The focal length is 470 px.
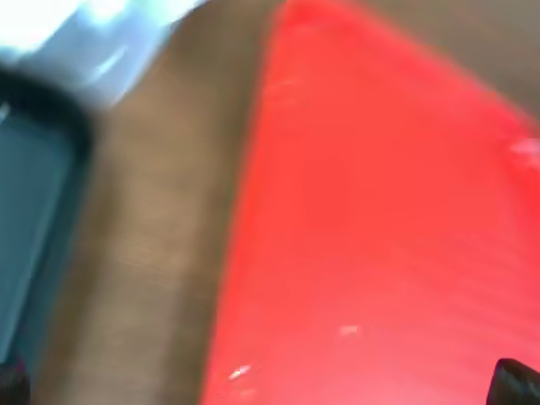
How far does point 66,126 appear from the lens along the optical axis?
0.23 m

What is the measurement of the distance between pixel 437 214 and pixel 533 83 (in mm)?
238

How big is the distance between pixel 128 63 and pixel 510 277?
32.2cm

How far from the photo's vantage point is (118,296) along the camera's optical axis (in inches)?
8.99

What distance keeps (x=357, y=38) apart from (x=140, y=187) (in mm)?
218

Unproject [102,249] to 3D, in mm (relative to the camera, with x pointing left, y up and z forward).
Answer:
(83, -23, 231)

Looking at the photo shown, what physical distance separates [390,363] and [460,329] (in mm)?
71

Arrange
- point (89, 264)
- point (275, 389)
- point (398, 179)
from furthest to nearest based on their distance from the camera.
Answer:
point (398, 179) → point (275, 389) → point (89, 264)

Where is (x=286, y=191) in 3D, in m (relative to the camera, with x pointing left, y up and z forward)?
(-0.010, 0.007, 0.292)

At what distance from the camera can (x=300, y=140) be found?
0.31 metres

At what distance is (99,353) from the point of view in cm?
21.6

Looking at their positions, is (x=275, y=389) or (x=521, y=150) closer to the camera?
(x=275, y=389)

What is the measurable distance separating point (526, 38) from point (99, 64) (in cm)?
45.8

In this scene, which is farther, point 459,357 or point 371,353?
point 459,357

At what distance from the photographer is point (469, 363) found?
1.066 feet

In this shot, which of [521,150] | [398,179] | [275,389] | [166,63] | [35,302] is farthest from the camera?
[521,150]

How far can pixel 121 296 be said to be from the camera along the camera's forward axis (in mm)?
229

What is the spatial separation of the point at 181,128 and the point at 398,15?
9.51 inches

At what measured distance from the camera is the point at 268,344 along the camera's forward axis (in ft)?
0.84

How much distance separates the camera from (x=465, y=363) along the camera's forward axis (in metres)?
0.32

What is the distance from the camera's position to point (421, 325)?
0.31 meters

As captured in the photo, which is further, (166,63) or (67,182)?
(166,63)

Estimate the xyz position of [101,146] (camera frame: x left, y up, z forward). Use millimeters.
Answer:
(89, 29, 248)
